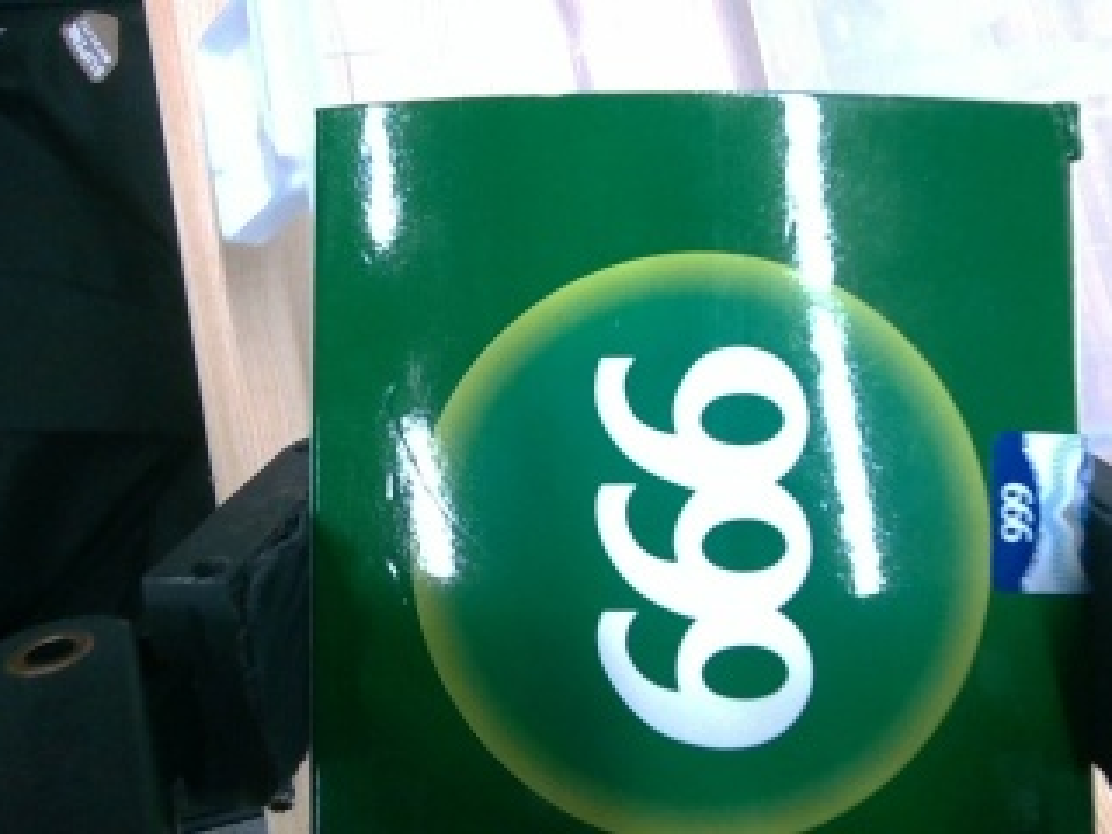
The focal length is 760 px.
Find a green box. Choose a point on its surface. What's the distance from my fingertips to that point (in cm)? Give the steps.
Where the fingertips would meet: at (666, 460), depth: about 11.2 cm
Green box: at (696, 307), depth: about 7.1 cm
Forward = object depth - fingertip depth = 7.1 - 11.2 = -4.1 cm
Right of the fingertips: about 0.0 cm
Down from the fingertips: about -1.7 cm
Distance = sqrt(forward^2 + right^2 + down^2) = sqrt((-4.1)^2 + 0.0^2 + (-1.7)^2) = 4.4 cm
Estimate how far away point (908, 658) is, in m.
0.071
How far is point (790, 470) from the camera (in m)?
0.071
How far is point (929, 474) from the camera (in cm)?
7.1
